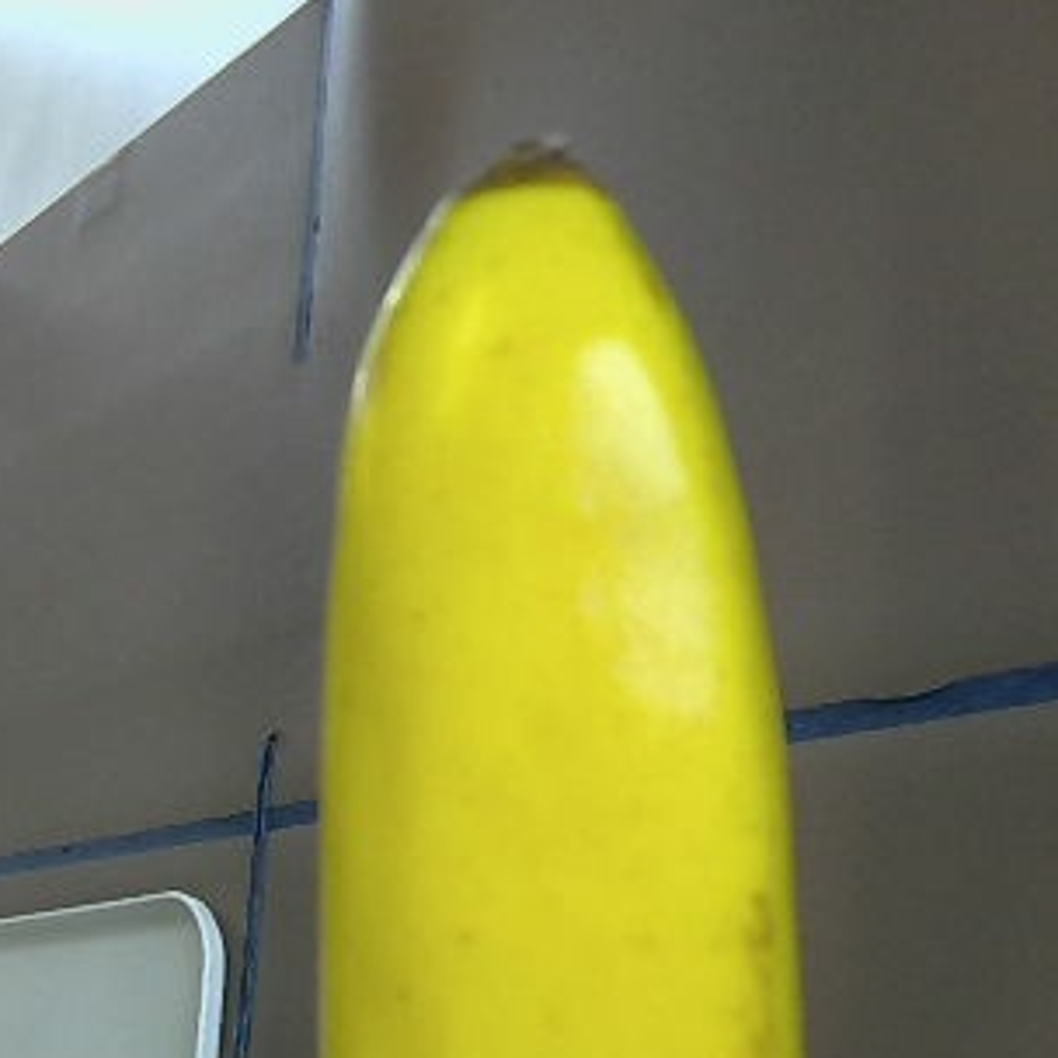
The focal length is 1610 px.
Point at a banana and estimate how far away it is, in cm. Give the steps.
Location: (558, 875)
Edges: (325, 864), (791, 864)
Apparent size = 791 - 325 = 466 px
Actual size ≈ 3.5 cm
Depth = focal length × actual size / apparent size = 1610 × 3.5 / 466 = 12.1 cm
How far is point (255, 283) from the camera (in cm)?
75.7
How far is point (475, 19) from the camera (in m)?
0.66
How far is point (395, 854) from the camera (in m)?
0.12
